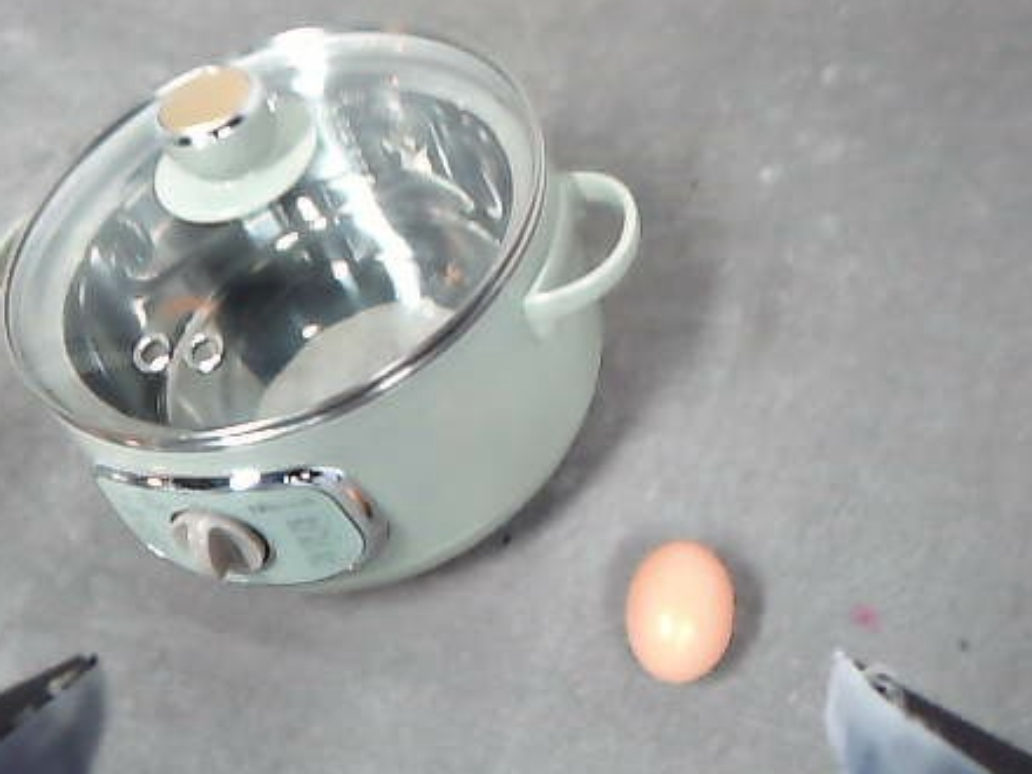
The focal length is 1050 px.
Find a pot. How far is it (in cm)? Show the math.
Location: (428, 460)
Opposite edges: (120, 519), (527, 100)
Span in the image = sqrt((527 - 120)**2 + (519 - 100)**2) = 584 px
Physical span ~ 24.0 cm
Distance from the camera = focal length * physical span / span in the image = 1050 * 24.0 / 584 = 43.2 cm
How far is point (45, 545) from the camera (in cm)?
55.9
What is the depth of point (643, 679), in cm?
43.6
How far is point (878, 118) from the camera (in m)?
0.572
